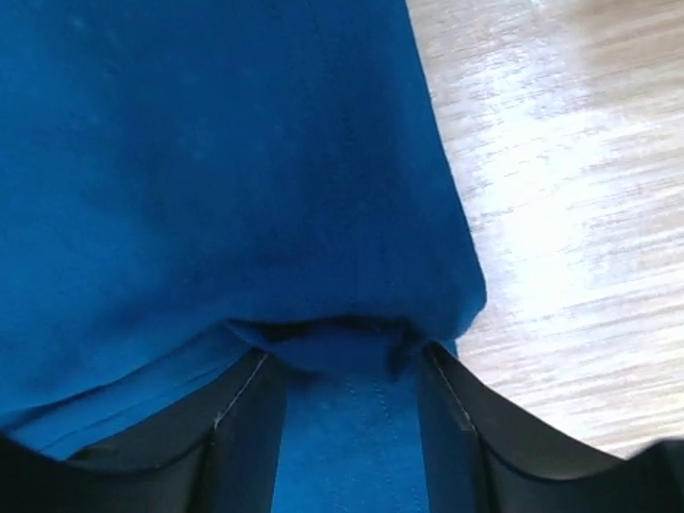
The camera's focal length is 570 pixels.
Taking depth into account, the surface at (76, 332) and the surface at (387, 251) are 8 cm apart.
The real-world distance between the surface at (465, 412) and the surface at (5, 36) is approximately 12 cm.
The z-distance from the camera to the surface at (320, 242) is 14 cm.
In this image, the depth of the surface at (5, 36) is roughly 12 cm.
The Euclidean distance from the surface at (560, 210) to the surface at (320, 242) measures 6 cm.
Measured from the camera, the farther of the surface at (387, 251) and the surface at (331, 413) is the surface at (331, 413).
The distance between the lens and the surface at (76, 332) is 15 cm.
